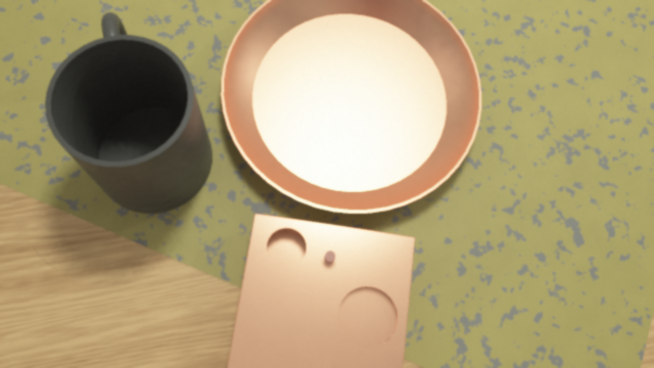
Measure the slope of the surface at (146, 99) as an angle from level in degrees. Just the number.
90
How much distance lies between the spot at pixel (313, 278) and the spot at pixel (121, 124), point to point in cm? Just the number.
17
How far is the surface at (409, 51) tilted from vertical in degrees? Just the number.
90
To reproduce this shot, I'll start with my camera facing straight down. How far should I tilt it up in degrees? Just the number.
18
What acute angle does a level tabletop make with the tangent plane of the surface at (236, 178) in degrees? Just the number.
0
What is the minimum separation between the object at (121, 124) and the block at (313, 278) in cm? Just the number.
4
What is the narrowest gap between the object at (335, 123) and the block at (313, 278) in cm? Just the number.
1
